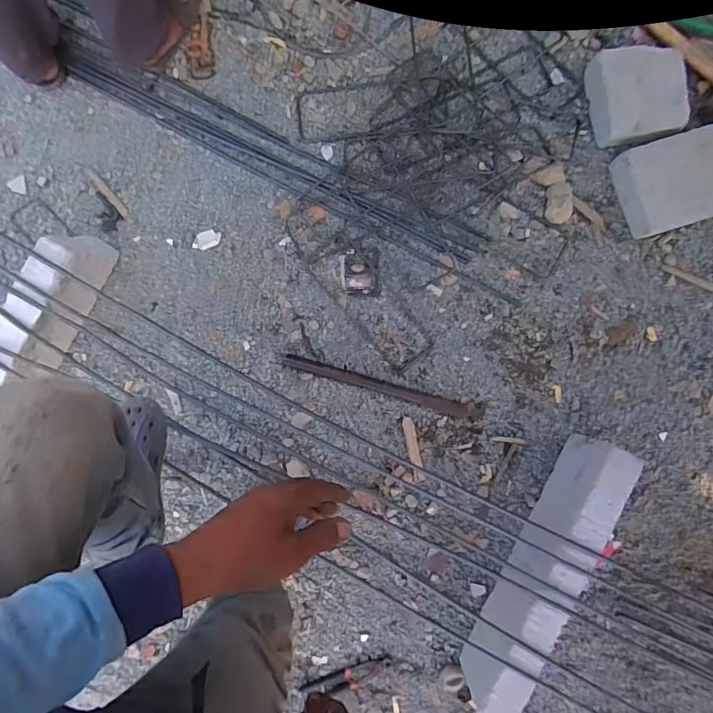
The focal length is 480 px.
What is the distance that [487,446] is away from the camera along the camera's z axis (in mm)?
1115

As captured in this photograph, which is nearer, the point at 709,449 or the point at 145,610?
the point at 145,610

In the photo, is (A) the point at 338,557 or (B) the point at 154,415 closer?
(B) the point at 154,415

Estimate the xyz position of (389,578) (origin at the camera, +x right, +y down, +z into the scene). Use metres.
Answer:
(0.075, 0.513, 1.103)

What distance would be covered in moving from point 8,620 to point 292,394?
84.4 cm

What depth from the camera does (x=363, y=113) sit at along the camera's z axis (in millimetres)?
1140

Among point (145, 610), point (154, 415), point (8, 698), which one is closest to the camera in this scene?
point (8, 698)

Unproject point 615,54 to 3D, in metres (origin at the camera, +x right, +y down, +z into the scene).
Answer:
(0.591, -0.690, 1.089)

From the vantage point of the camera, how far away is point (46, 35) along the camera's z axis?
3.343ft

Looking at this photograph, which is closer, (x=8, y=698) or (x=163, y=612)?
(x=8, y=698)

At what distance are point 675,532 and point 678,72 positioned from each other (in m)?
1.049

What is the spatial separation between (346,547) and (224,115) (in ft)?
3.493

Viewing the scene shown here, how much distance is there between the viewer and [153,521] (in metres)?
0.738

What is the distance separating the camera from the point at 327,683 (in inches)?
43.05

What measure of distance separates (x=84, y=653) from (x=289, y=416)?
82.8cm

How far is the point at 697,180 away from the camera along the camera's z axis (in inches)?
43.33

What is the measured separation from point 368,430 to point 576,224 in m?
0.705

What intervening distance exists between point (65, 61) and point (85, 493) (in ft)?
3.744

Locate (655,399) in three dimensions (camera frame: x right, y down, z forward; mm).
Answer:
(707, 102, 1129)

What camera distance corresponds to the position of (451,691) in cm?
108.4

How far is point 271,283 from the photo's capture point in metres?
1.120

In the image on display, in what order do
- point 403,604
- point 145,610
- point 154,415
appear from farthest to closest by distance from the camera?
point 403,604 > point 154,415 > point 145,610

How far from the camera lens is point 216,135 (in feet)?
3.728
